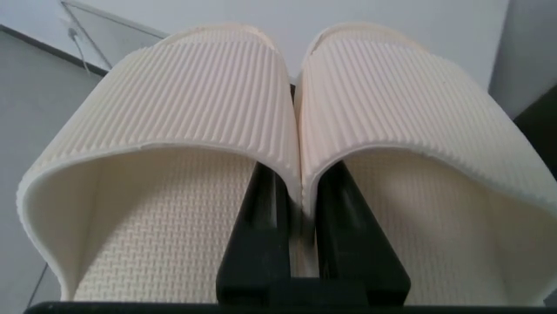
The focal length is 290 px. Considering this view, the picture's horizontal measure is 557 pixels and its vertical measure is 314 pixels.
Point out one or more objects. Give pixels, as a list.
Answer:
- cream slippers (209, 104)

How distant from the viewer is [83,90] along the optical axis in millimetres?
1355

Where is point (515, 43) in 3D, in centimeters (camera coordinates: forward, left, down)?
(37.8, -32.5, -15.4)

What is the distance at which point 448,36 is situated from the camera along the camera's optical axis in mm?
399

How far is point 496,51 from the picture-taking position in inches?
15.45

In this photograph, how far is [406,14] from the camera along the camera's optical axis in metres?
0.395

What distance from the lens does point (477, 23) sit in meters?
0.378

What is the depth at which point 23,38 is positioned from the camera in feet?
3.868

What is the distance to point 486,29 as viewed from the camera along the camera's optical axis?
37.8 centimetres

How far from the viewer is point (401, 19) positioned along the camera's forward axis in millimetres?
397
